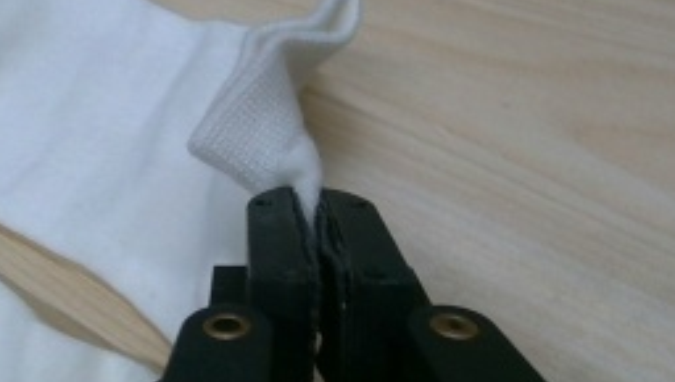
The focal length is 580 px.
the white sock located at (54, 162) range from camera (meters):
0.148
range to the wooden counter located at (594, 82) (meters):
0.158
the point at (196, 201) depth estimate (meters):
0.130
